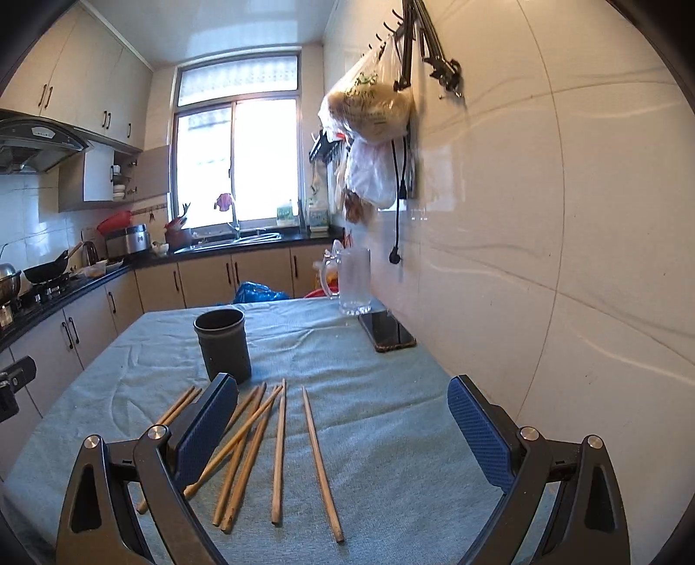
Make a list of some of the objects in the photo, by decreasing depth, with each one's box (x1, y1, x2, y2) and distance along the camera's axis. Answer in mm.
1. metal sink: [174, 232, 282, 254], 1630 mm
2. rice cooker: [104, 224, 150, 260], 1300 mm
3. blue plastic bag: [233, 282, 290, 304], 1073 mm
4. white plastic bag: [345, 139, 399, 209], 788 mm
5. clear glass pitcher: [320, 242, 371, 316], 608 mm
6. white plastic bag: [319, 37, 414, 144], 562 mm
7. black smartphone: [358, 311, 417, 352], 521 mm
8. black cup: [194, 308, 252, 384], 339 mm
9. wooden chopstick: [184, 386, 283, 500], 218 mm
10. wooden chopstick: [212, 383, 266, 526], 187 mm
11. wooden chopstick: [271, 379, 286, 526], 186 mm
12. wooden chopstick: [220, 387, 284, 533], 180 mm
13. wooden chopstick: [302, 387, 344, 543], 165 mm

